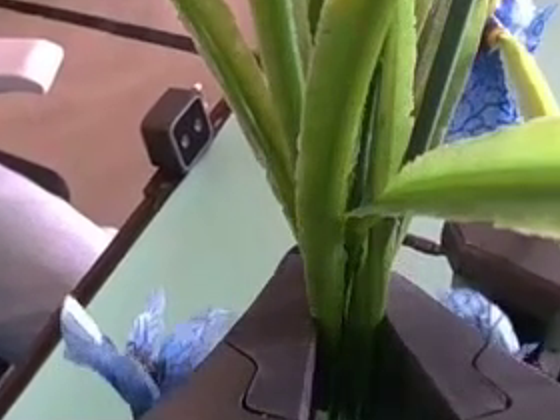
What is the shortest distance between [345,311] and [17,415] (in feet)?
1.118

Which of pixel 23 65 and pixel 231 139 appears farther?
pixel 23 65

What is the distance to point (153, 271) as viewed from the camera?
0.427 meters

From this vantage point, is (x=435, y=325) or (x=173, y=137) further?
(x=173, y=137)

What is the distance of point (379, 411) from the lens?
0.088m

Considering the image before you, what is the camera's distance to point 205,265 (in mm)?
427

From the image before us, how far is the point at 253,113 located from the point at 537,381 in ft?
0.161

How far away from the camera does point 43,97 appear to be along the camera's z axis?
6.652ft

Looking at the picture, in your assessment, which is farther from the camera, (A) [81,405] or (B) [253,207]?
(B) [253,207]

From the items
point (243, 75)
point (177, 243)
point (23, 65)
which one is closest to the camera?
point (243, 75)

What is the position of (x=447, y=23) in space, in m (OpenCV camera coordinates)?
(0.023, -0.026, 0.089)

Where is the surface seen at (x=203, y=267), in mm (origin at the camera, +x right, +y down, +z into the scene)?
(-50, 37, 426)

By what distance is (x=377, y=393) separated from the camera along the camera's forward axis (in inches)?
3.48

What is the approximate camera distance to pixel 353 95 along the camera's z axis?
77mm

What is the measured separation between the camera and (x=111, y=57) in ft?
6.994

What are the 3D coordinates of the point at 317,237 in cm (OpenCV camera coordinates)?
(0.5, 0.3, 8.6)

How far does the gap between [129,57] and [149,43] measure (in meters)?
0.091

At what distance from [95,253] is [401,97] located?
0.715m

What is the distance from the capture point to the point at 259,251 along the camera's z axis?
16.99 inches

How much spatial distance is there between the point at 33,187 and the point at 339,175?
775 millimetres

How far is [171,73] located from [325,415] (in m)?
2.034

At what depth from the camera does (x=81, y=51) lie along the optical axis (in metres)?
2.176

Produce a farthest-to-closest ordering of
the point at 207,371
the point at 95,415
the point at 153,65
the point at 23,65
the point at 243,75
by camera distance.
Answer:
the point at 153,65 > the point at 23,65 > the point at 95,415 > the point at 243,75 > the point at 207,371
